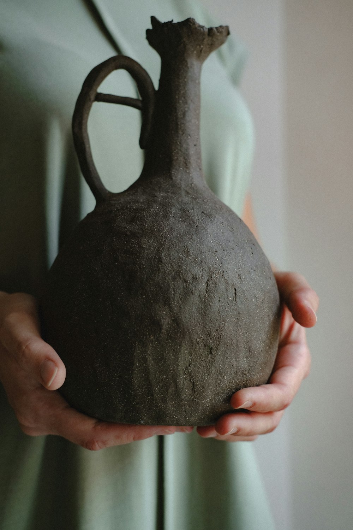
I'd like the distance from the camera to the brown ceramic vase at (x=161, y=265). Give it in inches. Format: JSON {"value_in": 17}
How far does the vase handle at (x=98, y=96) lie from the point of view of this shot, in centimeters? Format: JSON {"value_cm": 49}
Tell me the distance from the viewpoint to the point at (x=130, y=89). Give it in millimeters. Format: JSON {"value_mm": 581}
